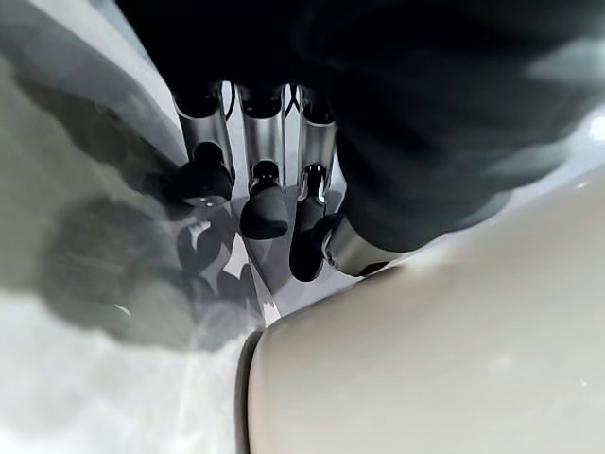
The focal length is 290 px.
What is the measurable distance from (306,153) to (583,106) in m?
0.095

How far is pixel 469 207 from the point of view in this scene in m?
0.064

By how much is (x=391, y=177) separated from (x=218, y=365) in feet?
0.246

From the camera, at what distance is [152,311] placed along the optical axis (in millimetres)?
74

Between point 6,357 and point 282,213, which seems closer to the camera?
point 6,357

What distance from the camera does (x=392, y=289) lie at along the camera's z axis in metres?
0.095

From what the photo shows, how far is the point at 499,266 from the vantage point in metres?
0.073

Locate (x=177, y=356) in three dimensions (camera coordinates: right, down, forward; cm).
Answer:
(-3.3, 2.9, 7.6)

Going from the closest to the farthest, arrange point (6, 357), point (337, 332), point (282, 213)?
1. point (6, 357)
2. point (337, 332)
3. point (282, 213)

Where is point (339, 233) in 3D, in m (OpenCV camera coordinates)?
(0.010, -0.004, 0.093)

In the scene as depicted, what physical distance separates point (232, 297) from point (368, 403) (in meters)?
0.071

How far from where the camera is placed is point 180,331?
0.081 meters

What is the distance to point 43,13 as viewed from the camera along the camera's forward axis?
0.243ft

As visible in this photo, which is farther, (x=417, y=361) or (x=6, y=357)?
(x=417, y=361)

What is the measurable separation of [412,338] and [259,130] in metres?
0.102

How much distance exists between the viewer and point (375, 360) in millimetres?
71

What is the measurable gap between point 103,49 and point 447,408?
0.143 m

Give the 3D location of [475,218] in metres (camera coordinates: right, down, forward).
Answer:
(0.039, -0.006, 0.069)

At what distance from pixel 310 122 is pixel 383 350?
0.086 m

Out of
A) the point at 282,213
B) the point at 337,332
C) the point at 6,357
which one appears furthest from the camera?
the point at 282,213

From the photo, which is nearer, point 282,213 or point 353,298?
point 353,298

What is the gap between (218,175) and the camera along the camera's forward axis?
0.387 ft

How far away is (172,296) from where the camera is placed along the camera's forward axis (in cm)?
8.4
